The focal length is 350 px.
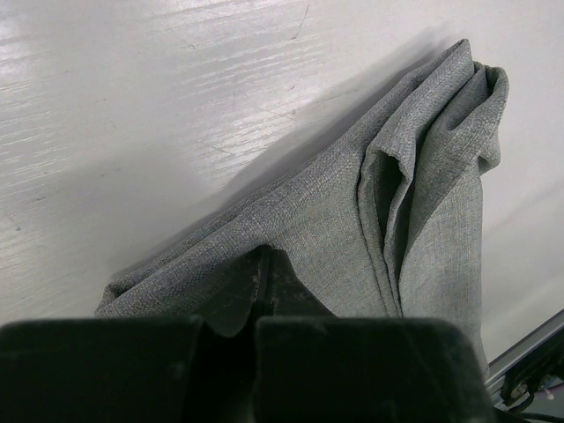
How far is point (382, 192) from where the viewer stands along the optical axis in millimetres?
158

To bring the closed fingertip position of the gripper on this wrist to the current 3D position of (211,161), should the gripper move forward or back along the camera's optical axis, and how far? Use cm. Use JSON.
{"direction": "back", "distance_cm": 2.5}

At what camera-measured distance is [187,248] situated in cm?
13.1

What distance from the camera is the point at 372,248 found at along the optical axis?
0.175m

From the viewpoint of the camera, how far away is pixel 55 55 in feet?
0.301

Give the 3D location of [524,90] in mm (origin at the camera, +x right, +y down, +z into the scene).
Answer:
(133, -70, 189)

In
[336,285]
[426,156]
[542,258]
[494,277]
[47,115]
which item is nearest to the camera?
[47,115]

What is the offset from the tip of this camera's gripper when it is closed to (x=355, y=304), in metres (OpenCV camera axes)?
(0.045, 0.033, 0.042)

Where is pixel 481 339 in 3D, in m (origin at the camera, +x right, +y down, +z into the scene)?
(0.185, 0.115, 0.320)

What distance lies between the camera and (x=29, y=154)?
9.8 cm

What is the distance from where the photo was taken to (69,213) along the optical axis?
11.0cm

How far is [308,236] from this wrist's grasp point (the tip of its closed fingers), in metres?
0.019

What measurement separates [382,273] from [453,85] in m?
0.098

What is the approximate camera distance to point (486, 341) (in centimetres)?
32.9

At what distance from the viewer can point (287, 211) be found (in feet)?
0.452

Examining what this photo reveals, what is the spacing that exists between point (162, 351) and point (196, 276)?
0.333 ft

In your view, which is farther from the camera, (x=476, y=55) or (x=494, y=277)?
(x=494, y=277)

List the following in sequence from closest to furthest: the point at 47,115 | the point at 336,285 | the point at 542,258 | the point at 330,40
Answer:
the point at 47,115, the point at 330,40, the point at 336,285, the point at 542,258

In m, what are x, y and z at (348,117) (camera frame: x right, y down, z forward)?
(0.027, -0.041, 0.144)

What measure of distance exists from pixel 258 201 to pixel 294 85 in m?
0.046

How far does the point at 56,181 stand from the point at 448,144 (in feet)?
0.463

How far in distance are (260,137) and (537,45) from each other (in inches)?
6.32

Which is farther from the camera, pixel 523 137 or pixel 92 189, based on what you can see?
pixel 523 137

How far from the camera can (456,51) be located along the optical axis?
0.462 feet

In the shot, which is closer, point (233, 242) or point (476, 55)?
point (233, 242)

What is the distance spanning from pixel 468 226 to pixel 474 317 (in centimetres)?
9.6

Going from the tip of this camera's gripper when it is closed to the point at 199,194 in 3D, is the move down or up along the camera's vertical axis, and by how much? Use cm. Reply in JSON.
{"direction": "up", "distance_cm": 2.4}
